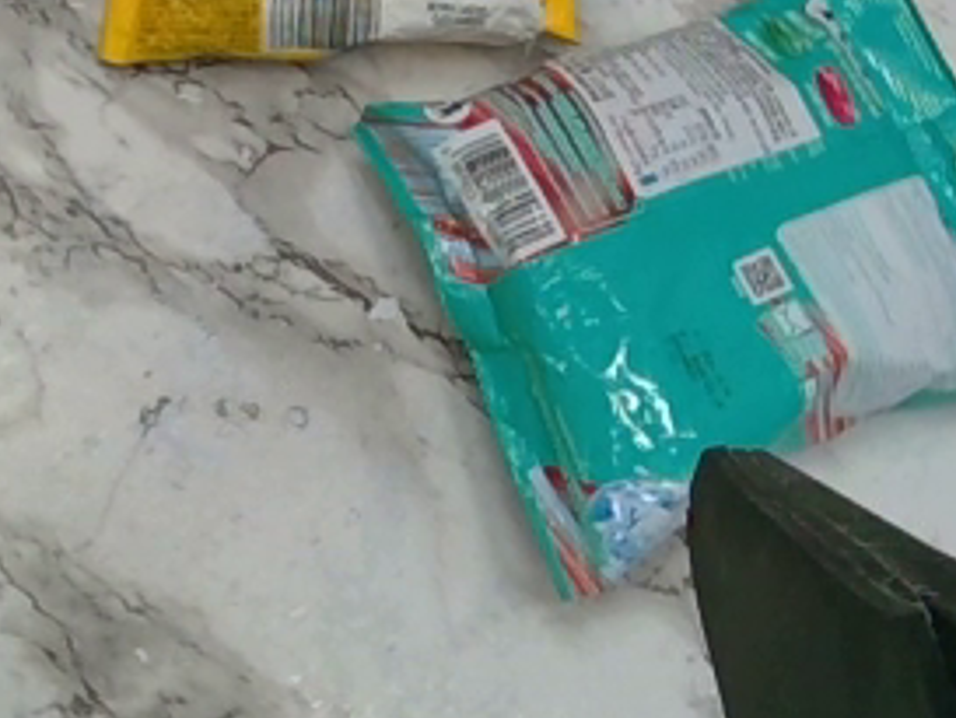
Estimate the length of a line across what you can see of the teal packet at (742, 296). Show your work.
Physical size ~ 11.2 cm
Opposite edges: (631, 45), (807, 442)
Apparent size = sqrt((807 - 631)**2 + (442 - 45)**2) = 434 px
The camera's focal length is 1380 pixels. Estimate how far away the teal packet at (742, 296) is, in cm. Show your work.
Distance = focal length * physical size / apparent size = 1380 * 11.2 / 434 = 35.6 cm
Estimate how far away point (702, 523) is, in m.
0.146
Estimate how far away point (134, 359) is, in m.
0.346
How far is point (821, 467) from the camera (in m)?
0.369
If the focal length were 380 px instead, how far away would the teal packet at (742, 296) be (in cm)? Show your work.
Distance = focal length * physical size / apparent size = 380 * 11.2 / 434 = 9.8 cm
